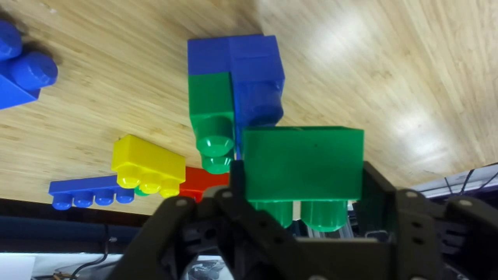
**If the blue brick at (76,191) were picked up and set down at the green lego at (210,86), which way would it have moved across the image: left or right?**
Right

**To get to the green lego at (210,86), does the blue brick at (76,191) need to travel up or down in the frame?**
Up

**Is the green lego at (210,86) less than 10 millimetres in width? Return a boolean.**
False

**hey, quick one: if someone slid the green lego at (210,86) over to the blue brick at (76,191), would it be getting closer to the camera or farther from it?**
Farther

